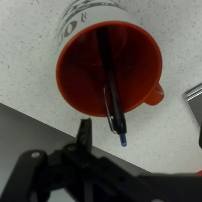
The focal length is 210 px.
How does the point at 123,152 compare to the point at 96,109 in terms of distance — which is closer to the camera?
the point at 96,109

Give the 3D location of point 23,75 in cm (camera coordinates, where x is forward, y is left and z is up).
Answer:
(25.5, 9.5, 3.1)

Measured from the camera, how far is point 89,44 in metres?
0.23

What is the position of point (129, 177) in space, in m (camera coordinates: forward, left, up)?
(0.086, -0.012, -0.032)

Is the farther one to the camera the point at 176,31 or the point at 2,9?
the point at 176,31

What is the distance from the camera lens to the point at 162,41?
25.0cm

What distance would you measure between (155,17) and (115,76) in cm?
10.0

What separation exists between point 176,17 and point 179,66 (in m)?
0.07

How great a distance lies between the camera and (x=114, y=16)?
0.459 ft

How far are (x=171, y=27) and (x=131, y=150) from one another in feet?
0.73

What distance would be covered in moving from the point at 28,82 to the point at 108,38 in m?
0.13

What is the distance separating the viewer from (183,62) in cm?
27.3

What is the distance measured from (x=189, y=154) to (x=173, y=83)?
189mm

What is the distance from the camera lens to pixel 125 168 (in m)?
0.41

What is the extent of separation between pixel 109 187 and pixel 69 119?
23.2cm

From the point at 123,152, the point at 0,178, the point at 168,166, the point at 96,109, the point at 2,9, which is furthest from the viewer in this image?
the point at 168,166

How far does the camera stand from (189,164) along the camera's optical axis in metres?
0.43

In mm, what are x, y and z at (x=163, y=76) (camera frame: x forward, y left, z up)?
(282, -87, 33)

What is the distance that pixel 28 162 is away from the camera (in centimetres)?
10.3

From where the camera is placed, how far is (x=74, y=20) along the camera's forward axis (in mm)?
159

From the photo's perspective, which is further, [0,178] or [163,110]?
[163,110]

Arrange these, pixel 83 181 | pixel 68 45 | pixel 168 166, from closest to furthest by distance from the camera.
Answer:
pixel 83 181
pixel 68 45
pixel 168 166

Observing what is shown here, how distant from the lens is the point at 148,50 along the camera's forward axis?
168mm
